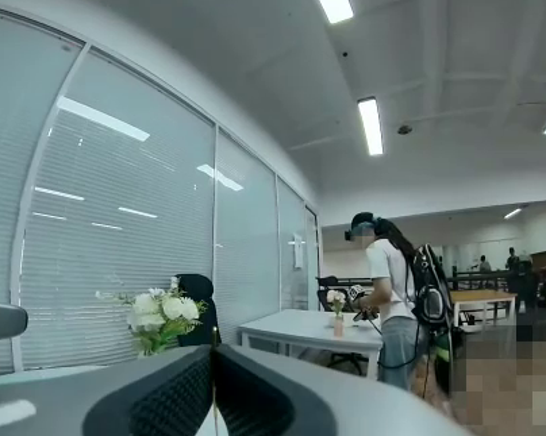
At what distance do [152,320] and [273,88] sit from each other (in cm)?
311.6

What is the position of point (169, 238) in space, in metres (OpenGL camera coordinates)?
(-0.568, -0.106, -1.031)

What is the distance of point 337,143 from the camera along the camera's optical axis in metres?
3.883

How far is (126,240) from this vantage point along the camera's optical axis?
2.596ft

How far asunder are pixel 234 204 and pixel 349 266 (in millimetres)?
3549

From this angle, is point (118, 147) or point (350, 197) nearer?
point (118, 147)

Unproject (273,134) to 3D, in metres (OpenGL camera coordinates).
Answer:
(0.042, 1.176, -2.875)

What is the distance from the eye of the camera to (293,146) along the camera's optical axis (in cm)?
340.1

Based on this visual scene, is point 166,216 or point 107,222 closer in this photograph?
point 107,222

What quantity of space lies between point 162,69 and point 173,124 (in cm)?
48.2

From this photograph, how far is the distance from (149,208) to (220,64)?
6.506ft

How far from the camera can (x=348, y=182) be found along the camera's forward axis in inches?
169.51

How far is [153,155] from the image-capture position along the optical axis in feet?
3.353

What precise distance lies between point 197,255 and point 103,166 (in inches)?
29.64

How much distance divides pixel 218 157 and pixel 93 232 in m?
1.132

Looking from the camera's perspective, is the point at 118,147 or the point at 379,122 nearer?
the point at 118,147

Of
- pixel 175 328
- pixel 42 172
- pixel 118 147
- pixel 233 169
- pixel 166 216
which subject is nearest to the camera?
pixel 175 328

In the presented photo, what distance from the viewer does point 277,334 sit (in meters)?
1.314

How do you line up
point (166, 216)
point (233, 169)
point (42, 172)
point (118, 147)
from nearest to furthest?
1. point (42, 172)
2. point (118, 147)
3. point (166, 216)
4. point (233, 169)

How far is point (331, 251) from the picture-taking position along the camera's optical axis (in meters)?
4.578

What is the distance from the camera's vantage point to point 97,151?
723mm

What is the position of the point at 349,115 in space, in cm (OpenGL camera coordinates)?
(128.7, 165.6, -328.7)

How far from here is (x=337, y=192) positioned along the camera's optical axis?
4.387 meters
